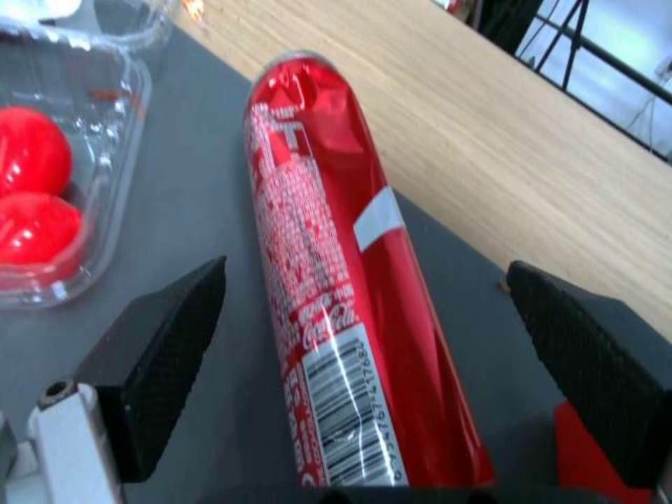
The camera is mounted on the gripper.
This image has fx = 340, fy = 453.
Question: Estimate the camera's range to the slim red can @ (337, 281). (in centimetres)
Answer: 10.5 centimetres

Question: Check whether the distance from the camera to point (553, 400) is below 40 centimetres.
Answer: yep

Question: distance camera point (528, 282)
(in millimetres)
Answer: 112 millimetres

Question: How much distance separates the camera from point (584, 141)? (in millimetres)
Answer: 311 millimetres

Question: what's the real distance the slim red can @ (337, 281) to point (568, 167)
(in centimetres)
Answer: 27.0 centimetres

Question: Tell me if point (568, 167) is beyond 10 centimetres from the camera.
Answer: yep

